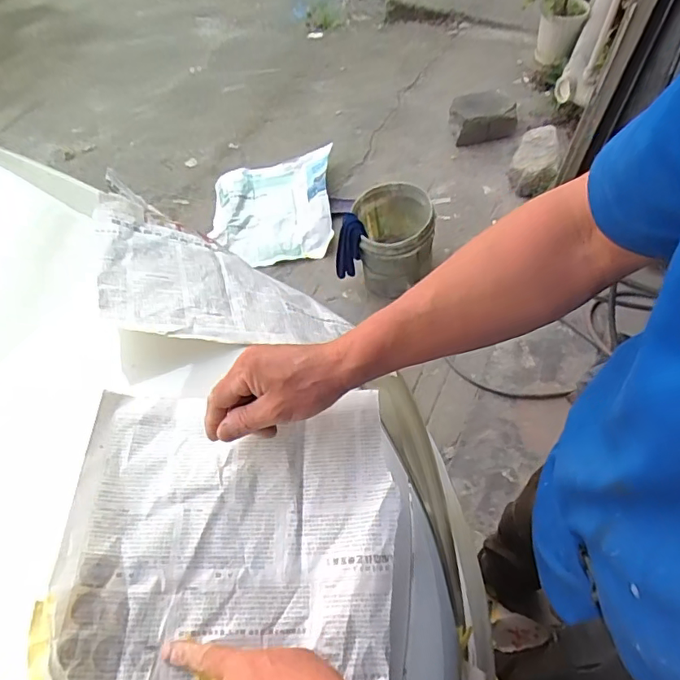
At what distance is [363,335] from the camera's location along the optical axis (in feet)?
1.333

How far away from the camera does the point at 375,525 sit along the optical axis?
1.436 feet

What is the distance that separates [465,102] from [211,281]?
80.45 inches

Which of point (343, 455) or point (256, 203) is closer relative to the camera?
point (343, 455)

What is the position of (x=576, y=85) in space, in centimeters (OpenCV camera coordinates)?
(96.2, -103.0, 213.4)

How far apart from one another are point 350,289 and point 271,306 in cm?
114.4

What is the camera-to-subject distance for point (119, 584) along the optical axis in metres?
0.409

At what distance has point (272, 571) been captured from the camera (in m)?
0.434

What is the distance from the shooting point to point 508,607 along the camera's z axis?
1.091 metres

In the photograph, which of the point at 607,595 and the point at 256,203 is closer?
the point at 607,595

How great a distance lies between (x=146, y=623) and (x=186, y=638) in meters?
0.033

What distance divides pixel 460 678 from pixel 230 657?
262 millimetres

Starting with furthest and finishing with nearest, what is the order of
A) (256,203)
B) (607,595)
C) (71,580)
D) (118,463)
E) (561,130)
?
(561,130) > (256,203) > (118,463) > (71,580) > (607,595)

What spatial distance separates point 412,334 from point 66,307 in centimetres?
64.7

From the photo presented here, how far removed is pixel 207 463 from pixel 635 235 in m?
0.388

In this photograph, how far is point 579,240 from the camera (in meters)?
0.387

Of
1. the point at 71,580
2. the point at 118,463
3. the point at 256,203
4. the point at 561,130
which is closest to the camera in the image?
the point at 71,580

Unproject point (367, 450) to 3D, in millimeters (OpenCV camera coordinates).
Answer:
(26, 104, 476)

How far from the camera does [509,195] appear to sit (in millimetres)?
1960

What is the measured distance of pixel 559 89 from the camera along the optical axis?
7.134 ft

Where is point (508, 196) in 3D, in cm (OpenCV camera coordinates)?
(63.8, -53.7, 196.1)

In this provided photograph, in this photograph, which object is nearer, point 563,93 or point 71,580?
point 71,580

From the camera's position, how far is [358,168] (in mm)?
2203
